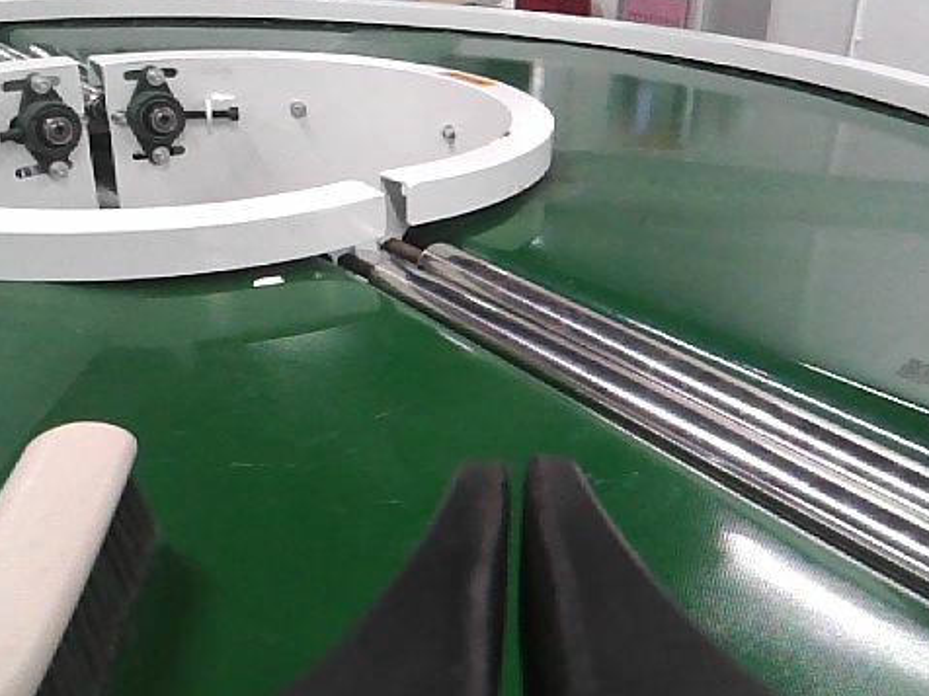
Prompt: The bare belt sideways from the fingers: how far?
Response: Left: 0.089 m.

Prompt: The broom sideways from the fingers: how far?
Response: Left: 0.132 m.

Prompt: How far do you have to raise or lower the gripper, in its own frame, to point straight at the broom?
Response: Down: 0.101 m.

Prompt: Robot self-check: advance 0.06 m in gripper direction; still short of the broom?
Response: Yes.

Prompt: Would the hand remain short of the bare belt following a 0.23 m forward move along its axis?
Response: Yes.

